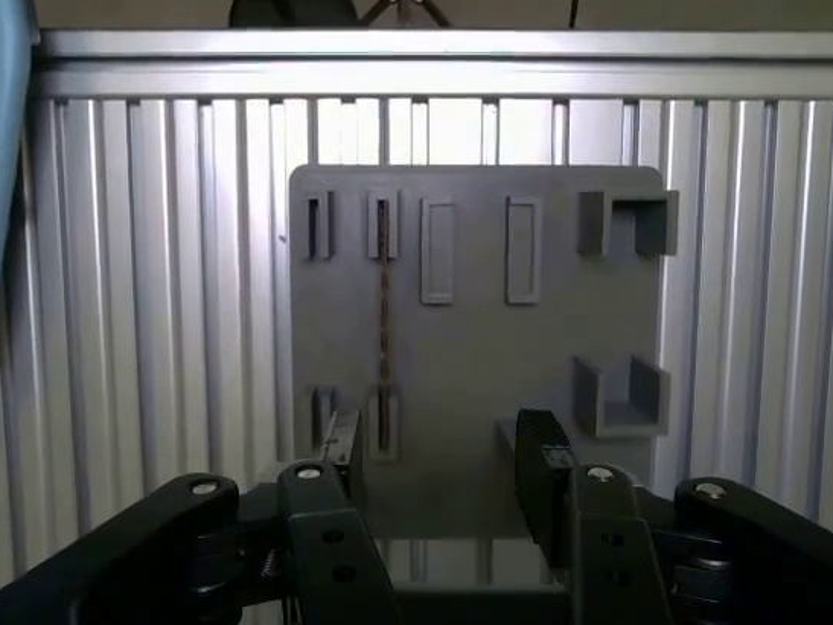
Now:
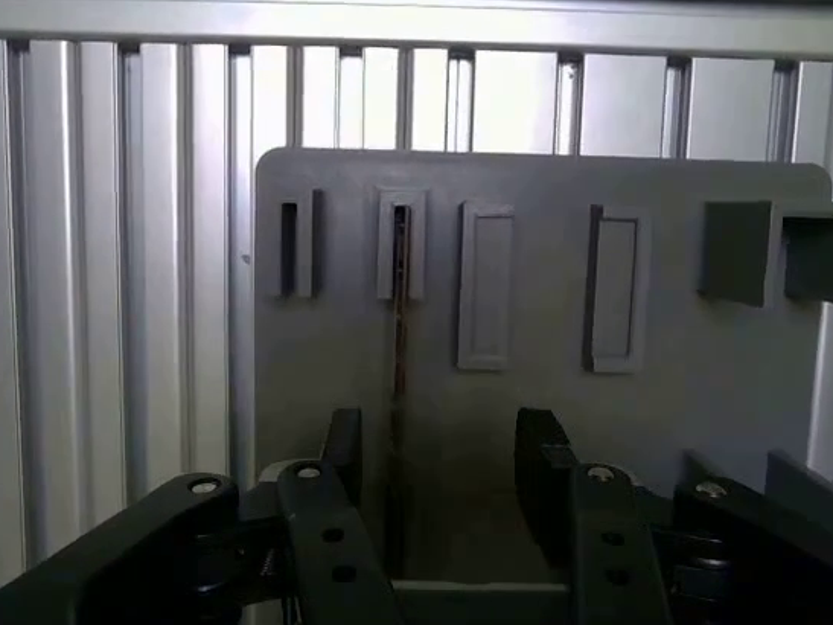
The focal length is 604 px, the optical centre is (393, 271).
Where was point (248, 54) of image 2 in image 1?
[282, 104]
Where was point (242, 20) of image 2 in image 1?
[278, 83]
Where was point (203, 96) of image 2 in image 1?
[253, 132]
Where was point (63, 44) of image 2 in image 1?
[161, 102]
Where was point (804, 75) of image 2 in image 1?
[643, 108]
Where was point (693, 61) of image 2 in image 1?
[570, 101]
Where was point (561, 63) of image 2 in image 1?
[485, 104]
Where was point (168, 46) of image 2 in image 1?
[230, 101]
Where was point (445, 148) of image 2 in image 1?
[411, 162]
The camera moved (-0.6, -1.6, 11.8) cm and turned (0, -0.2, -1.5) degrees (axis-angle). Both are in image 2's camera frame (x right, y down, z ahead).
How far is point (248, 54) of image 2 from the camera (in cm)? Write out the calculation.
In image 1: (282, 104)
Lens distortion: small
Corrected for the turn = (282, 104) rotated by (0, 0.2, 1.5) degrees = (289, 101)
Shift in y = 101 - 54 = 47 px
Pixels from centre = 101 - 271 = -170 px
Depth = (focal length · move down - pixels from centre · move ahead) / shift = (604 · (-1.6) - (-170) · 11.8) / 47 = (-966.4 - (-2006)) / 47 = 1039.6 / 47 = 22.1 cm
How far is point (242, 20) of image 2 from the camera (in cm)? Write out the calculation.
In image 1: (278, 83)
Lens distortion: small
Corrected for the turn = (278, 83) rotated by (0, 0.2, 1.5) degrees = (285, 80)
Shift in y = 80 - 20 = 60 px
Pixels from centre = 80 - 271 = -191 px
Depth = (focal length · move down - pixels from centre · move ahead) / shift = (604 · (-1.6) - (-191) · 11.8) / 60 = (-966.4 - (-2253.8)) / 60 = 1287.4 / 60 = 21.5 cm
